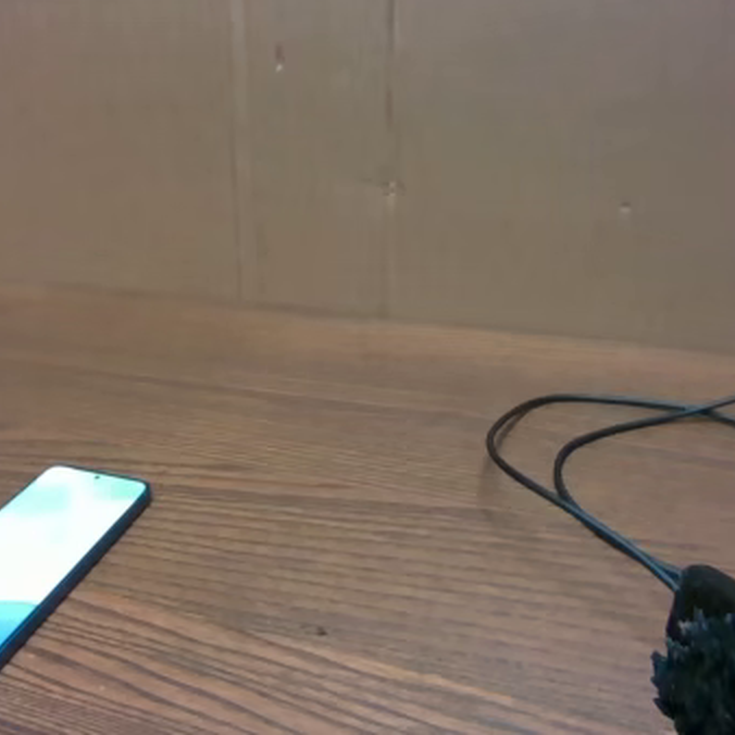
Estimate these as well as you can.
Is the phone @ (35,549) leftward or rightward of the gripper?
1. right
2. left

2

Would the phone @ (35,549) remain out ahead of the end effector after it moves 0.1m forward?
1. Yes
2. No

1

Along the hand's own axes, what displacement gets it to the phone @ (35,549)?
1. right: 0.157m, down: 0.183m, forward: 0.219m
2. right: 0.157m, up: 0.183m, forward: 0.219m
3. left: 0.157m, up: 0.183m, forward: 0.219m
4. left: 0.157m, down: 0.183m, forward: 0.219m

4

